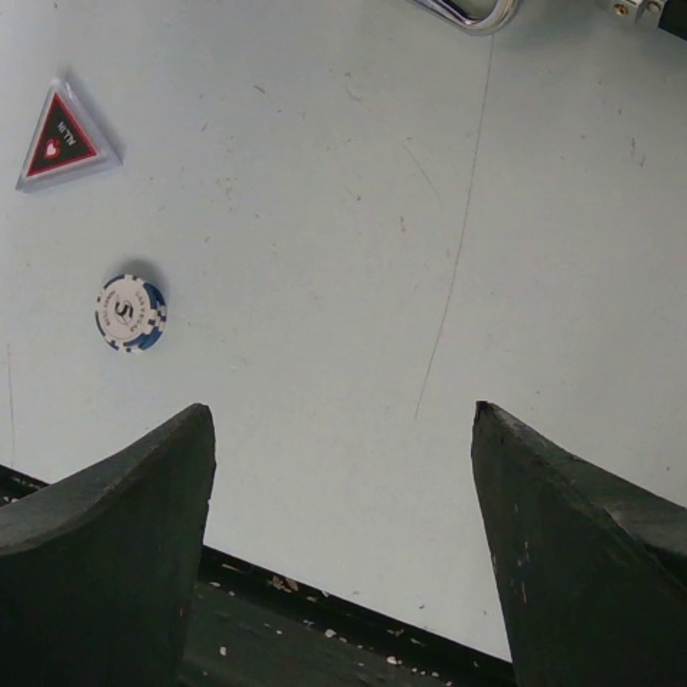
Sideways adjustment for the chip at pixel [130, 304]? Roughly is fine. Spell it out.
left by five inches
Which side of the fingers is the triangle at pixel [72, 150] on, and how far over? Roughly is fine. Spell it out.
left by six inches
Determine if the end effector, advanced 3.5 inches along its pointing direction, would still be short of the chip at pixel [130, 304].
yes
